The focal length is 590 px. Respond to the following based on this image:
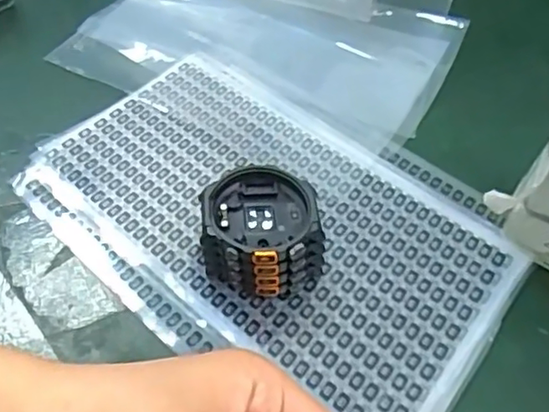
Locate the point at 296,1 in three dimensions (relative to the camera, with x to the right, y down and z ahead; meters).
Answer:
(0.016, -0.154, 0.436)

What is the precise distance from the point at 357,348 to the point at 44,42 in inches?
11.32

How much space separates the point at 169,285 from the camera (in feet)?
0.955

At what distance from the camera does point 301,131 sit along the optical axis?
359mm

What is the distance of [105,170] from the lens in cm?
32.3

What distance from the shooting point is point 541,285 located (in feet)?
1.054

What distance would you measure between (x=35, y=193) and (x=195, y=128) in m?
0.100

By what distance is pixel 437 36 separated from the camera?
0.416 meters

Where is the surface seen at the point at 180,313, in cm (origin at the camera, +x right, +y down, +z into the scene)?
(-4.6, 4.8, 28.6)

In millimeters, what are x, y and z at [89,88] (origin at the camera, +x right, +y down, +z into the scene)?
(-120, -75, 365)

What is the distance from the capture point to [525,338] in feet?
1.007

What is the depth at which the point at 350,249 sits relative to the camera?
0.317 metres

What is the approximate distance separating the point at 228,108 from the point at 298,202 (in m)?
0.100

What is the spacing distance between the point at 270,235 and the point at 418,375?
0.083m

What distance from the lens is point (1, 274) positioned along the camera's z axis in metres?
0.285

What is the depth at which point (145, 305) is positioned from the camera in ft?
0.946
